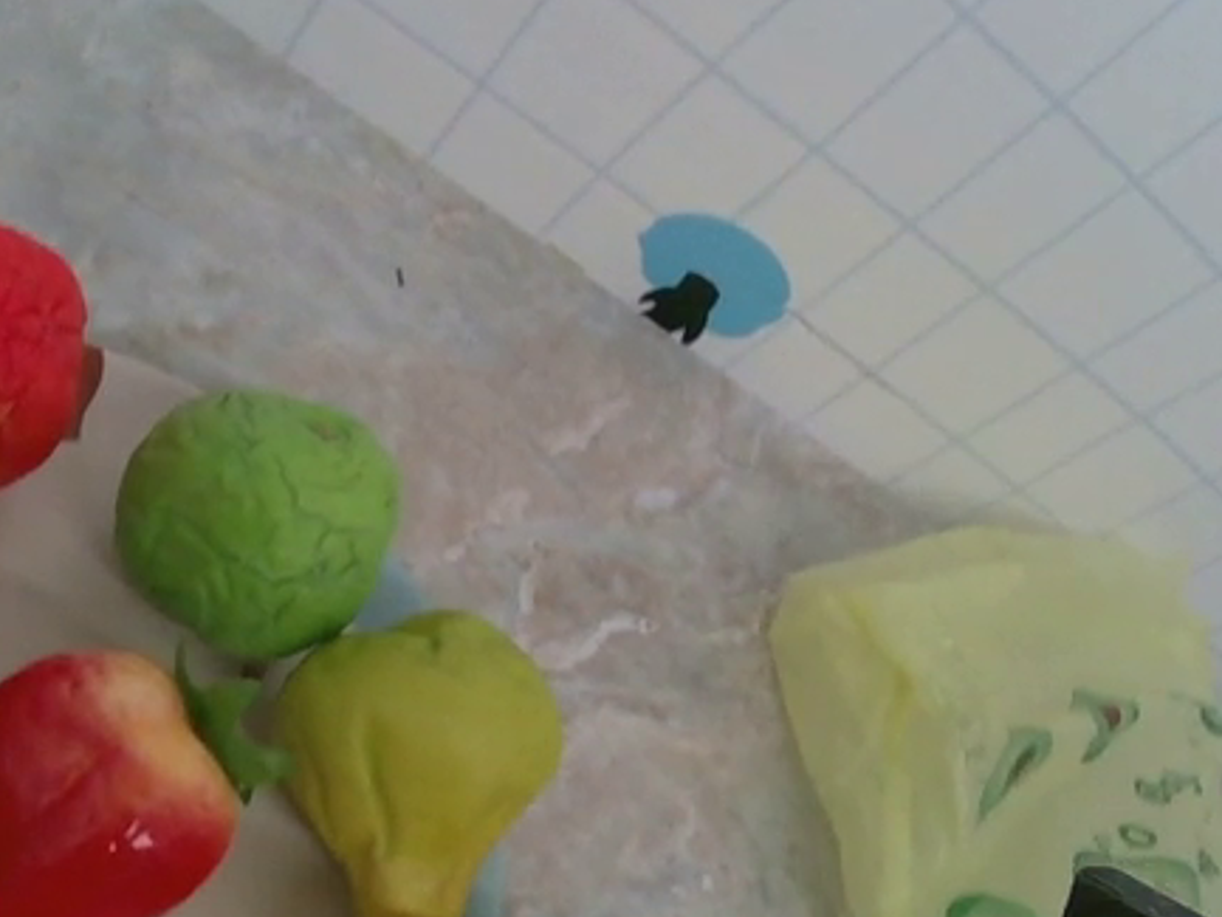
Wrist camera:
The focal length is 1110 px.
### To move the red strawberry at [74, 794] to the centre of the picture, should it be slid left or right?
right

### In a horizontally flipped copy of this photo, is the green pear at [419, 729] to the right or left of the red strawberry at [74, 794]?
left

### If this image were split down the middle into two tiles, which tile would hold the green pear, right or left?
left

